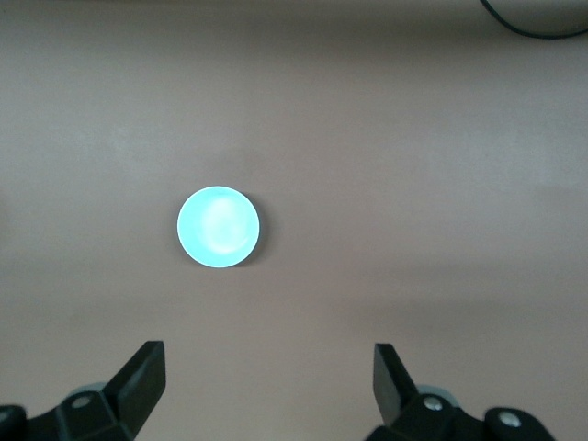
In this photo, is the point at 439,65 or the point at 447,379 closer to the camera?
the point at 439,65

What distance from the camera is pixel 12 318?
1.879 feet

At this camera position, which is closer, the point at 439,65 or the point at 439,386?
the point at 439,65

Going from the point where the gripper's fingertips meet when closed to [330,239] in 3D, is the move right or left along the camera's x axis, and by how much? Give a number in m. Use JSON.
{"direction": "right", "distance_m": 0.065}

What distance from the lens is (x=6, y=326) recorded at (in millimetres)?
574

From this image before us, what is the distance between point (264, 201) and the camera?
0.561 m

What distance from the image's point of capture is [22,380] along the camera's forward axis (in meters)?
0.581

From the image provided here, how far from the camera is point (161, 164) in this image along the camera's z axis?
0.556 m

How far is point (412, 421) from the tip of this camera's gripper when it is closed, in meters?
0.080

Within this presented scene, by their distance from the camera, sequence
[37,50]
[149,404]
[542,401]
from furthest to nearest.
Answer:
1. [542,401]
2. [37,50]
3. [149,404]

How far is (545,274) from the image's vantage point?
57.4 centimetres

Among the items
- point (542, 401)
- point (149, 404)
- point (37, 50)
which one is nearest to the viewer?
point (149, 404)

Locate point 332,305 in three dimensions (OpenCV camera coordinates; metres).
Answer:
(0.058, 0.135, 0.575)

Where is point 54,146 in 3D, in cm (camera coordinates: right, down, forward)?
(-37.9, -11.8, 55.2)

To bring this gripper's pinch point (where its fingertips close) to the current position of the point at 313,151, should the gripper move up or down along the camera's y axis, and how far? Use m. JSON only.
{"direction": "up", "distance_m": 0.170}

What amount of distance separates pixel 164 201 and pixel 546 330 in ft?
2.147

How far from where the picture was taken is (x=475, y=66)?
54.7 cm

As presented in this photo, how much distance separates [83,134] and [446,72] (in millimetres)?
573

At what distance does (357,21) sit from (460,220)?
0.350 metres

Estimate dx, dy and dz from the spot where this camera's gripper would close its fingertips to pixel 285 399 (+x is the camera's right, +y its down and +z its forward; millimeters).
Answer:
(-8, 235, 423)

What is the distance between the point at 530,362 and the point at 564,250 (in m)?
0.193

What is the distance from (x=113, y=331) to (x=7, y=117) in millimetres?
374

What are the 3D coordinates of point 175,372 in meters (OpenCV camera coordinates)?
(-0.200, 0.248, 0.582)

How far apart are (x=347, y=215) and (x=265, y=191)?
0.441 ft

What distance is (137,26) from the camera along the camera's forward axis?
53.8cm

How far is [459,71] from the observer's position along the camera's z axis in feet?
1.796
